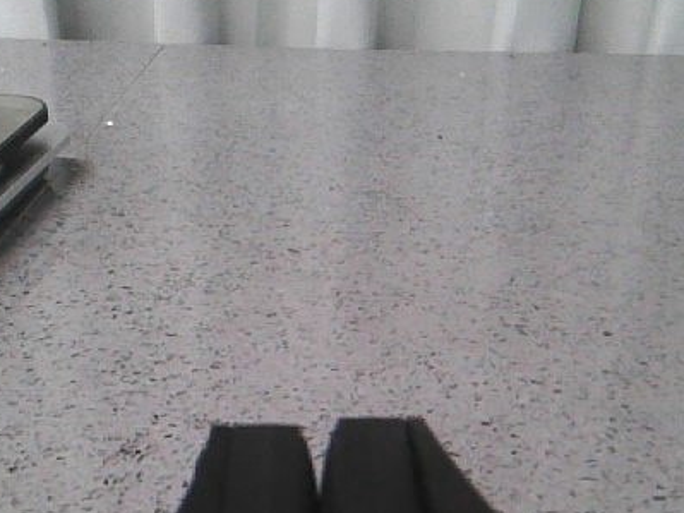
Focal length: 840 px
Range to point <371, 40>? 69.3 cm
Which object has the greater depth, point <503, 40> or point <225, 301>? Point <503, 40>
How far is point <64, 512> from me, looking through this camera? 22.1 cm
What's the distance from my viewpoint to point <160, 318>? 30.8 cm
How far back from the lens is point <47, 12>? 67.2 cm
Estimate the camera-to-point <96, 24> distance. 70.0 cm
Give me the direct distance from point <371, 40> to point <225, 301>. 42.5 cm
